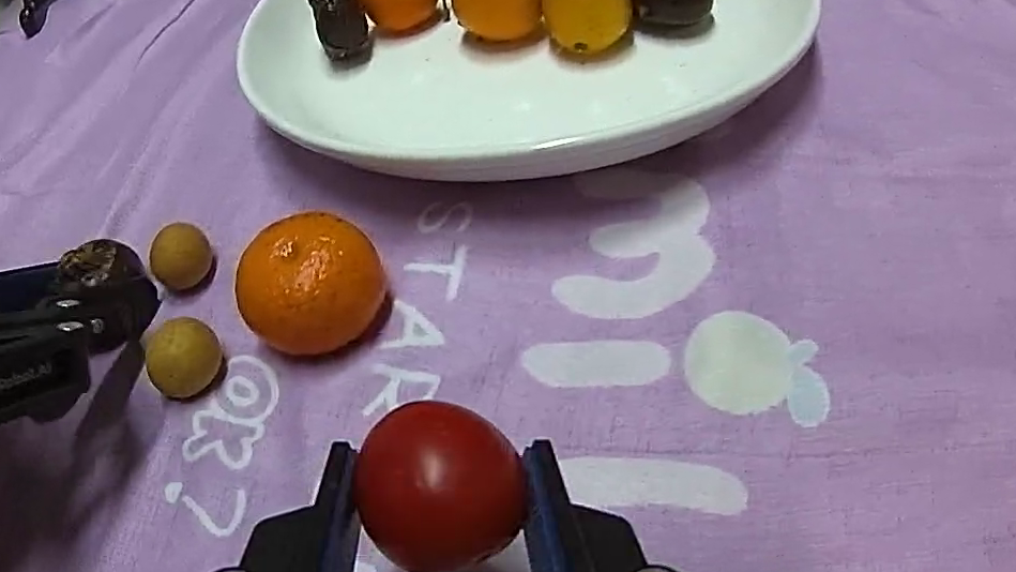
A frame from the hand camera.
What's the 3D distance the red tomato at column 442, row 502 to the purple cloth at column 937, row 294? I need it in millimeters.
About 163 millimeters.

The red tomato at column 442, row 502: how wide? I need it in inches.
About 1.1 inches.

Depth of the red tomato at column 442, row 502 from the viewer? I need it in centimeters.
About 9.9 centimeters.

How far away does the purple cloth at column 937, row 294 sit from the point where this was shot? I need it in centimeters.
About 15.8 centimeters.

